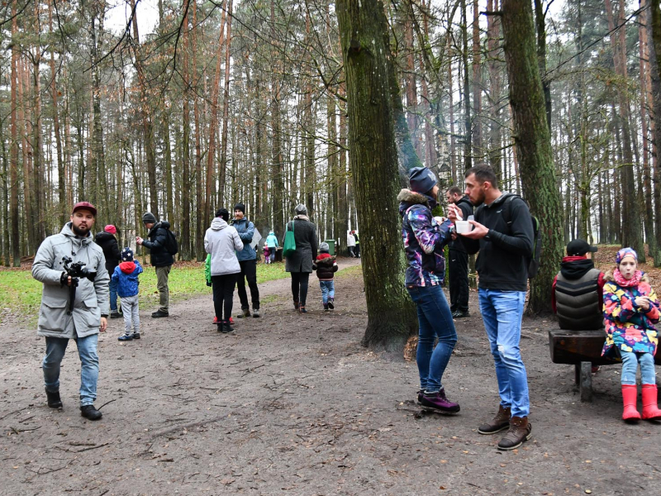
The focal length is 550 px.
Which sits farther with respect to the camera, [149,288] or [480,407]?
[149,288]

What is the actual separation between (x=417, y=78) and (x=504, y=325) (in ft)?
59.4

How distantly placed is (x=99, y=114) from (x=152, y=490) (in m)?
22.1

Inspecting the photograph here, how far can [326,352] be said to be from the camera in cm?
720

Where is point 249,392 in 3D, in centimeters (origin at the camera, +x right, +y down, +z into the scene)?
(-82, 147, 574)

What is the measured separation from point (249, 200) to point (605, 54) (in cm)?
2198

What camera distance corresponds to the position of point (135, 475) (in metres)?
3.93

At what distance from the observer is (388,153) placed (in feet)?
21.3

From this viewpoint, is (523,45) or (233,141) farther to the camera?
(233,141)

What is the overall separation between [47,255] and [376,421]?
11.0 ft

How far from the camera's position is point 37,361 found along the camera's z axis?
7.77 m

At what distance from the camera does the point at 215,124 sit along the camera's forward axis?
85.1ft

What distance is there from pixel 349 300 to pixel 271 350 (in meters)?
5.84

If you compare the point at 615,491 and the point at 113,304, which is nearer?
the point at 615,491

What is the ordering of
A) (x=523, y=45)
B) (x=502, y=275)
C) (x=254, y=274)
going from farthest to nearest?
(x=254, y=274)
(x=523, y=45)
(x=502, y=275)

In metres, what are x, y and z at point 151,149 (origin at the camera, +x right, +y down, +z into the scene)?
(-7.08, -3.93, 21.98)

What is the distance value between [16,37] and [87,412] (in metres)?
21.3

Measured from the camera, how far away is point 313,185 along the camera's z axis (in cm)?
1398

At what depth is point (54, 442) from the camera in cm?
465

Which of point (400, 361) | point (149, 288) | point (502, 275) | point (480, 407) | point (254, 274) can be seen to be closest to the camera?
point (502, 275)

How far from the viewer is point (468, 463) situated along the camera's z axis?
3.78 meters

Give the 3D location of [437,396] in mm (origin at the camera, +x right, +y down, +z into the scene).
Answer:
(906, 1248, 4688)

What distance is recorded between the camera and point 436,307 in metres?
4.50
